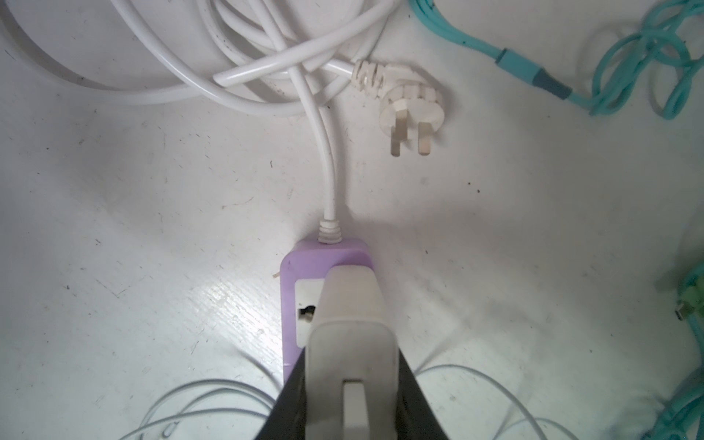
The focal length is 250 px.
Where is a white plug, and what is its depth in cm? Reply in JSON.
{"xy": [411, 115], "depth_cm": 12.7}
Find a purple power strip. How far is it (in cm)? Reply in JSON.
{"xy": [314, 257], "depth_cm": 11.2}
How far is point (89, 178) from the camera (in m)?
0.137
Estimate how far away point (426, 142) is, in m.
0.129
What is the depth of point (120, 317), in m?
0.144
